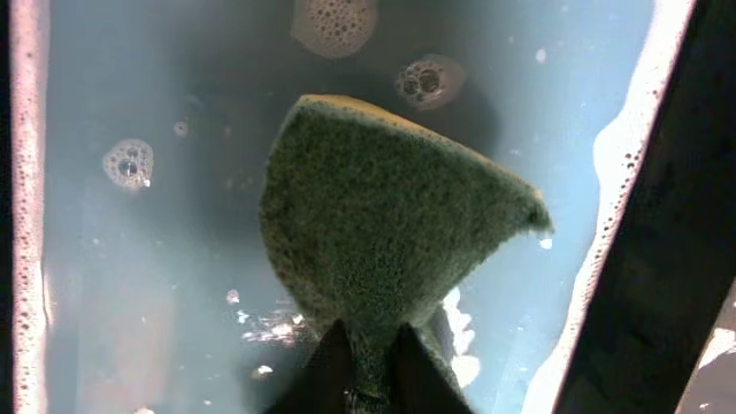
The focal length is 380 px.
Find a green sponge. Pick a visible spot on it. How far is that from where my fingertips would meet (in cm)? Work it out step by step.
Where the fingertips would meet: pixel (367, 339), depth ≈ 9.5 cm
Green sponge: pixel (392, 208), depth ≈ 8.7 cm
Ahead = object depth - fingertip depth = 8.7 - 9.5 = -0.8 cm
Right of the fingertips ≈ 0.6 cm
Down from the fingertips ≈ -3.3 cm
Distance = sqrt(ahead^2 + right^2 + down^2) = sqrt((-0.8)^2 + 0.6^2 + (-3.3)^2) = 3.4 cm
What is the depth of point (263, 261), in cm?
10.9
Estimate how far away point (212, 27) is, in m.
0.093
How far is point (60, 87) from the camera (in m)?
0.090
